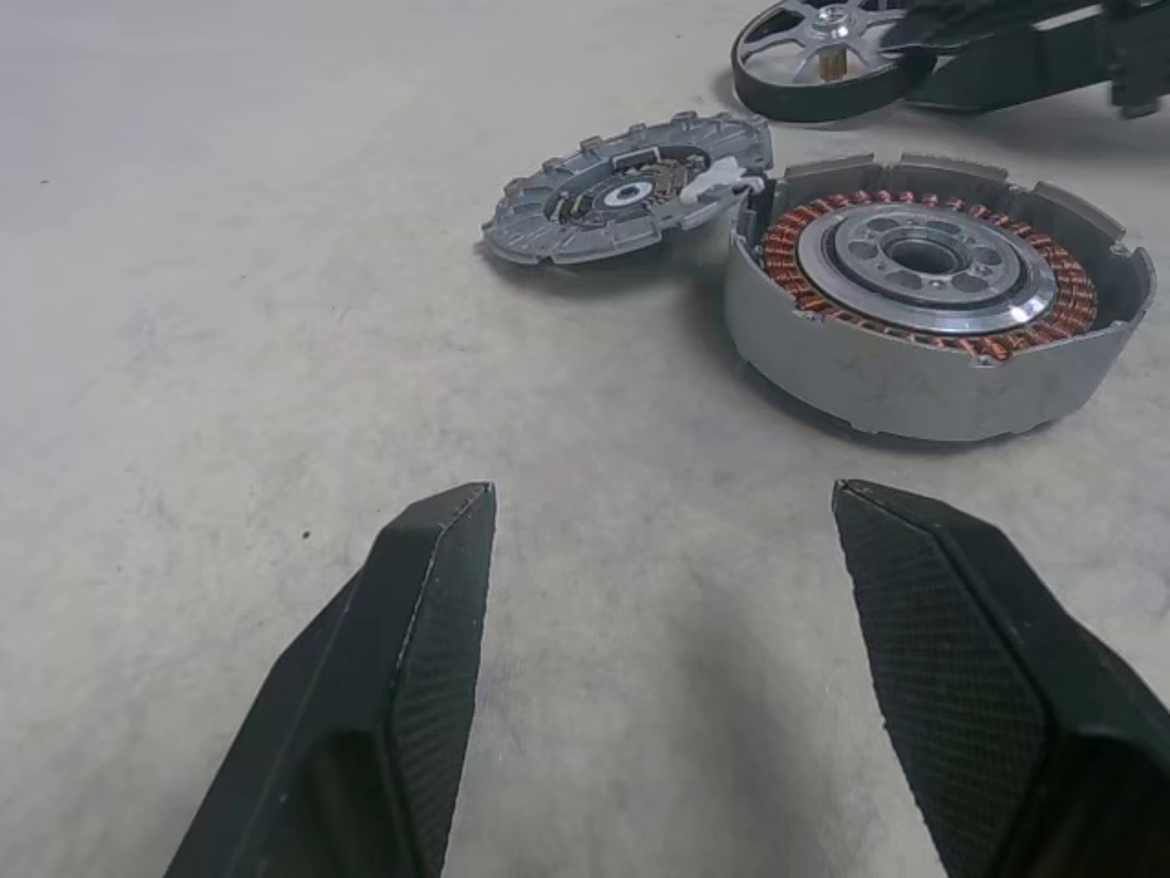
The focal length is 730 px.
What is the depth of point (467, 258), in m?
0.215
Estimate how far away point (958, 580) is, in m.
0.070
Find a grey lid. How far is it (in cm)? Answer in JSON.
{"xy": [598, 202], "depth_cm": 22.0}
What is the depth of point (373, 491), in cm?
15.0
